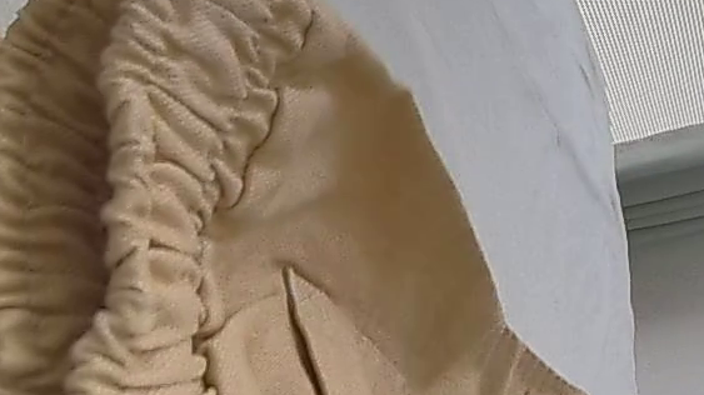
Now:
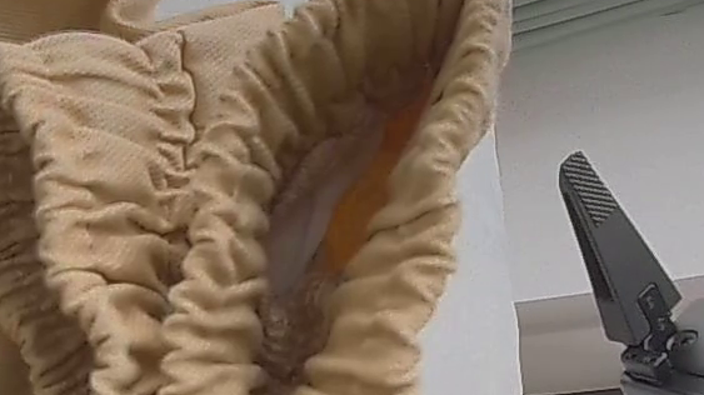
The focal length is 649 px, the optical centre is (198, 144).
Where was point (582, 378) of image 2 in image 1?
out of view
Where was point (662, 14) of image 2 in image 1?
out of view
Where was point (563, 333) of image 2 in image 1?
out of view
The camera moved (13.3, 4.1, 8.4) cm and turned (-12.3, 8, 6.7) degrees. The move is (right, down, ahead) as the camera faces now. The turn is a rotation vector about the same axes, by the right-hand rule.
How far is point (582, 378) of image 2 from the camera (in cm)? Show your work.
In image 1: out of view, so can't triangulate
Estimated depth ≈ 196.2 cm
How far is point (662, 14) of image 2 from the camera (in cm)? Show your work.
In image 1: out of view, so can't triangulate
Estimated depth ≈ 159.6 cm
